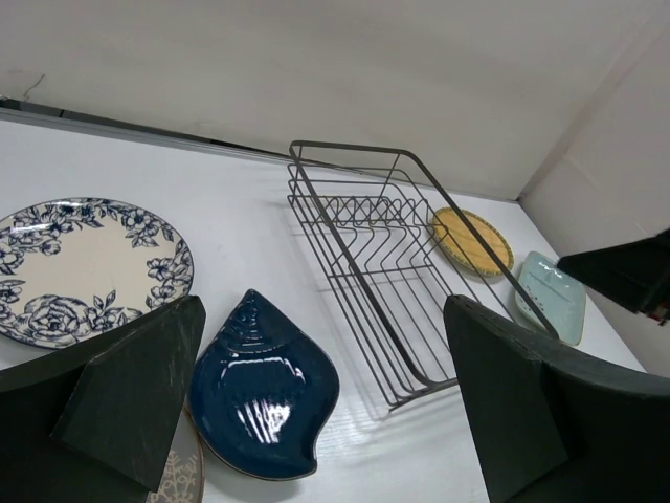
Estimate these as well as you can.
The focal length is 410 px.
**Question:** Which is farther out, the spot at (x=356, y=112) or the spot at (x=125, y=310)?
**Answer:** The spot at (x=356, y=112)

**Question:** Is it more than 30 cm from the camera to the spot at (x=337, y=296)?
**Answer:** Yes

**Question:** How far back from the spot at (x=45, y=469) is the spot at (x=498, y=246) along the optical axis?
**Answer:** 73.3 cm

